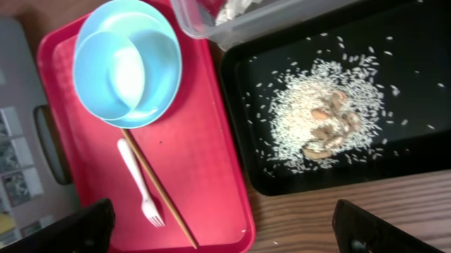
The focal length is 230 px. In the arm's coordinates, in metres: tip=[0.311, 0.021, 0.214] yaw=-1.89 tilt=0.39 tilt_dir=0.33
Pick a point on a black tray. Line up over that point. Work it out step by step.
Black tray: at (414, 21)
Spot straight below the gripper: (264, 132)
Gap right in the picture ≈ 0.157 m
Gap up in the picture ≈ 0.129 m
Picture right, in the arm's axes = (cos(yaw), sin(yaw)) = (cos(-1.89), sin(-1.89)) = (-0.314, -0.949)
Picture up, in the arm's axes = (-sin(yaw), cos(yaw)) = (0.949, -0.314)
Move = gap right × picture right + gap up × picture up = 0.157 × (-0.314, -0.949) + 0.129 × (0.949, -0.314) = (0.073, -0.189) m
New position = tip + move = (0.311, 0.021) + (0.073, -0.189) = (0.384, -0.168) m
Length of the move = √(0.073² + (-0.189)²) = 0.203 m
Lined up already (within 0.02 m)? 0.203 ≥ 0.02, so no
